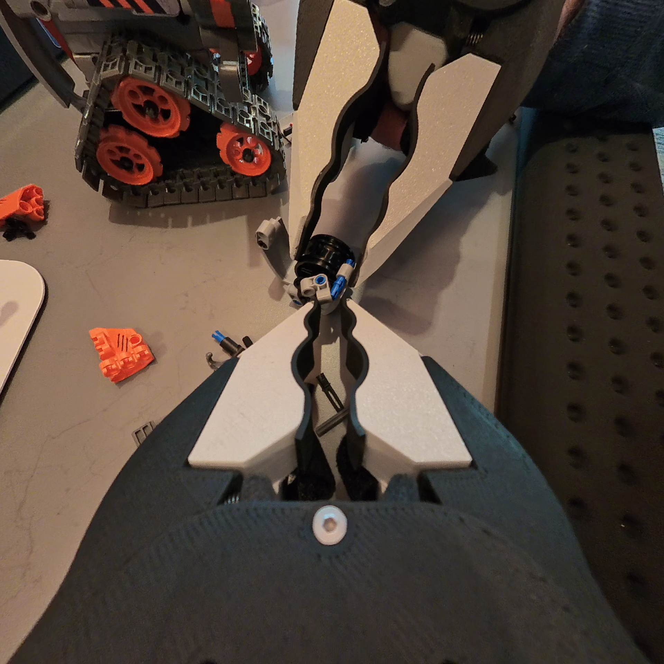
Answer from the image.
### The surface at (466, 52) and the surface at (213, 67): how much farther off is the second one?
5.5 cm

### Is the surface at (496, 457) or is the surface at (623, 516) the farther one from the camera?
The surface at (623, 516)

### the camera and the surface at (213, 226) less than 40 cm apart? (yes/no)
Yes

